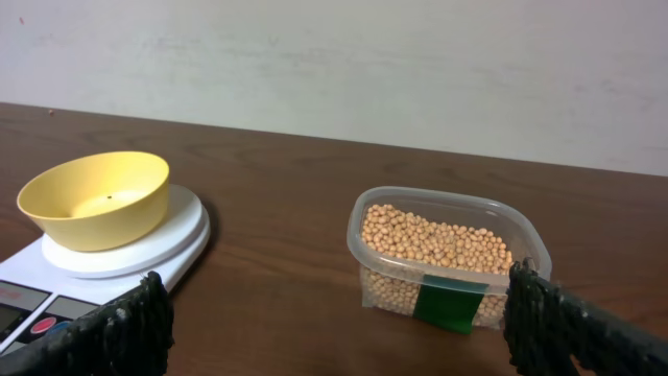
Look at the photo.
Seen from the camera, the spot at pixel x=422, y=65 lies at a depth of 52.2 cm.
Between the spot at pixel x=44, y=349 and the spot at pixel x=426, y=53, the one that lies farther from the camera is the spot at pixel x=426, y=53.
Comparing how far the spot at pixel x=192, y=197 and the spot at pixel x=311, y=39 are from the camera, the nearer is the spot at pixel x=192, y=197.
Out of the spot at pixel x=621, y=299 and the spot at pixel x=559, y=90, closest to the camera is the spot at pixel x=621, y=299.
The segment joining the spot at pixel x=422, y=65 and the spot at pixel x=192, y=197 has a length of 38.6 cm.
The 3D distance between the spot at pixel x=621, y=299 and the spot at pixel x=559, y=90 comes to 32.0 cm.
